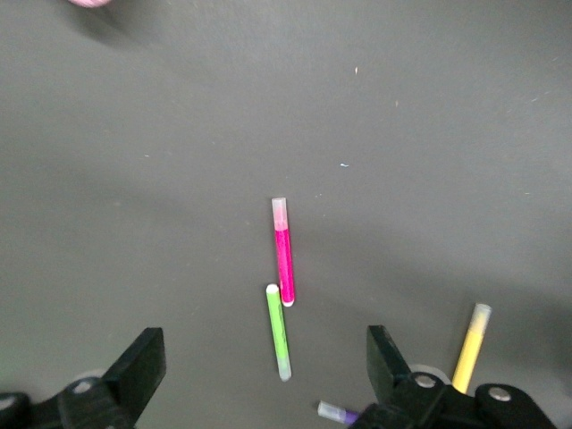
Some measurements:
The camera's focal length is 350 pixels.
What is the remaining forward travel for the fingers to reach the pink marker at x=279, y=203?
Around 229 mm to go.

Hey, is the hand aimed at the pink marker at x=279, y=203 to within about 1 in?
no

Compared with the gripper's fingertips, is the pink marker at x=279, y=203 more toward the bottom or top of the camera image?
The pink marker at x=279, y=203 is closer to the top edge than the gripper's fingertips.

